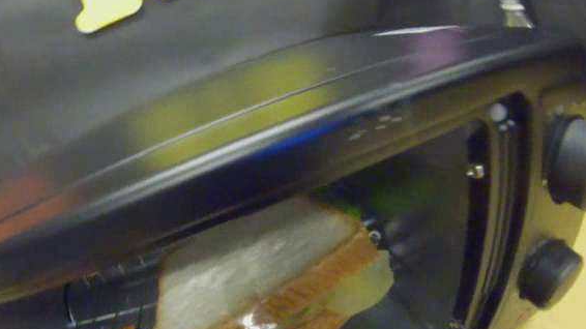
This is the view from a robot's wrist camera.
**Question:** Which of the two, the point at (x=67, y=86) or the point at (x=330, y=36), is further from the camera? Answer in a sentence.
**Answer:** Comparing the point at (x=330, y=36) and the point at (x=67, y=86), the more distant object is the point at (x=330, y=36).

**Question:** Find the depth of the point at (x=240, y=60). Give it in inches. Round it. Answer in a sentence.
**Answer:** Measured from the camera, the point at (x=240, y=60) is 18 inches away.

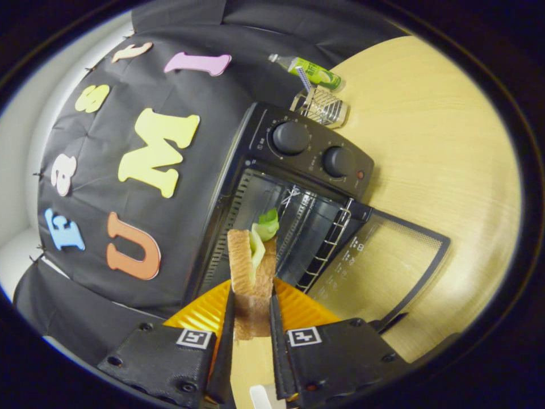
**Question:** Which of the two, the point at (x=294, y=297) or the toaster oven at (x=306, y=170), is further from the camera? Answer in a sentence.
**Answer:** Comparing the toaster oven at (x=306, y=170) and the point at (x=294, y=297), the more distant object is the toaster oven at (x=306, y=170).

**Question:** Find the depth of the point at (x=355, y=263). Give it in inches. Round it. Answer in a sentence.
**Answer:** Measured from the camera, the point at (x=355, y=263) is 8 inches away.

